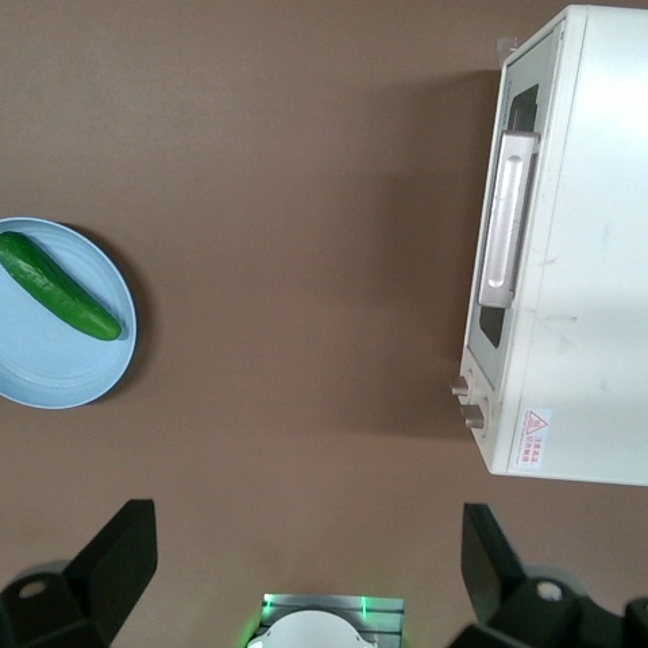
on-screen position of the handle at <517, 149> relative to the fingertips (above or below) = above
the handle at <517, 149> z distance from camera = 0.383 metres
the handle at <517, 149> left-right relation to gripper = right
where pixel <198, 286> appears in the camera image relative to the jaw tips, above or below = above
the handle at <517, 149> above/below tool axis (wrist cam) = 0.153 metres up
